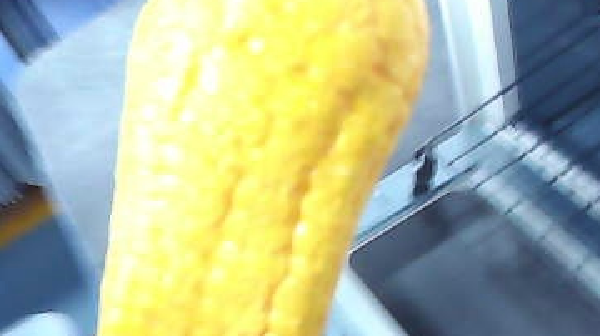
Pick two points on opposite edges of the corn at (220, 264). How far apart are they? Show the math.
True span ≈ 3.1 cm
Edge pixels: (110, 229), (331, 300)
Apparent span = √((331 - 110)² + (300 - 229)²) = 232 px
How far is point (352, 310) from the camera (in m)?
0.43
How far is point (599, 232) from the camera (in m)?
0.42
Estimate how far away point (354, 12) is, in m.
0.09
